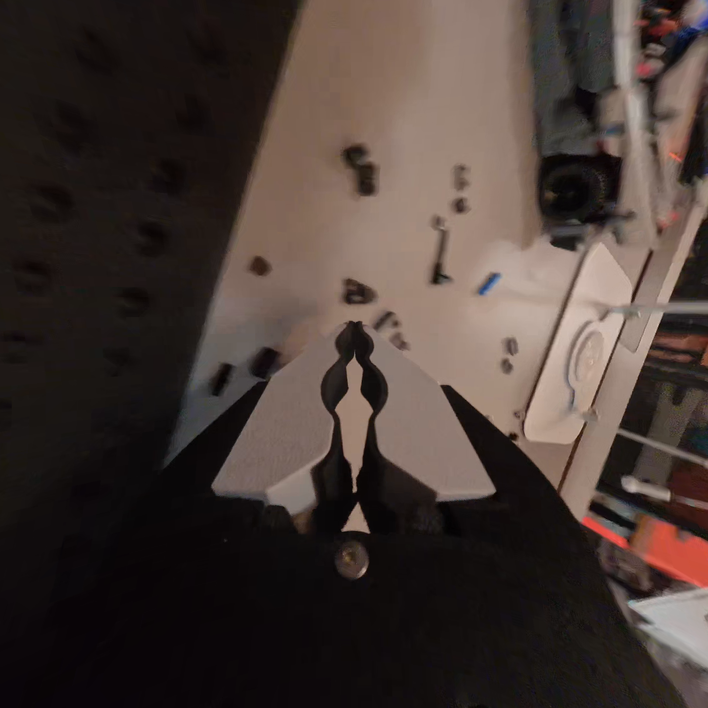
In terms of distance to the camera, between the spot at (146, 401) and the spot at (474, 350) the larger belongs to the spot at (474, 350).
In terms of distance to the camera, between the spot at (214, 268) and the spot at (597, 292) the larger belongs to the spot at (597, 292).
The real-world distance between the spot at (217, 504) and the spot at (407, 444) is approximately 4.4 cm.
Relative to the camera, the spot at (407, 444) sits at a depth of 7.4 cm.
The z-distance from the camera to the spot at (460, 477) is 6.7 cm.
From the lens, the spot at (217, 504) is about 6.1 cm away.
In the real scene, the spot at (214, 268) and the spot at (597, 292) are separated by 40.5 cm, point to point.
